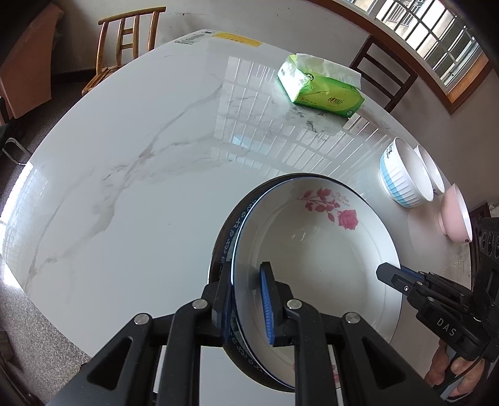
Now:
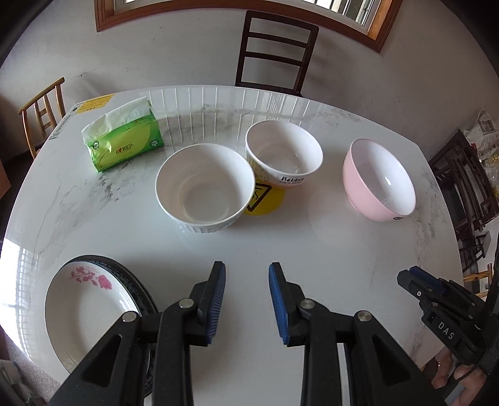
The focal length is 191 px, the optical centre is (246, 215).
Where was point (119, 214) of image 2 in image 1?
[332, 155]
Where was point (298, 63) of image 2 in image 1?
[390, 96]
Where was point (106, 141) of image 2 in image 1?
[322, 81]
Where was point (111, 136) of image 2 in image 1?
[328, 82]
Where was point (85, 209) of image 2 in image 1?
[283, 127]
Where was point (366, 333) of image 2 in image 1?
on the gripper
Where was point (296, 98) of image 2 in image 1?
[404, 128]
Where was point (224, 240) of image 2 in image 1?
[402, 216]
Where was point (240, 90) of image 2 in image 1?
[376, 105]
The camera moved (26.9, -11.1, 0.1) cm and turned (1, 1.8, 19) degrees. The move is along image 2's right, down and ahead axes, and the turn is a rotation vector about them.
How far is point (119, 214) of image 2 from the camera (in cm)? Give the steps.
In image 1: (332, 155)
Lens distortion: too large to triangulate
Depth ≈ 24.1 cm
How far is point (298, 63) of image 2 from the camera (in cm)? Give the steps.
In image 1: (390, 96)
Lens distortion: too large to triangulate
Depth ≈ 69.9 cm
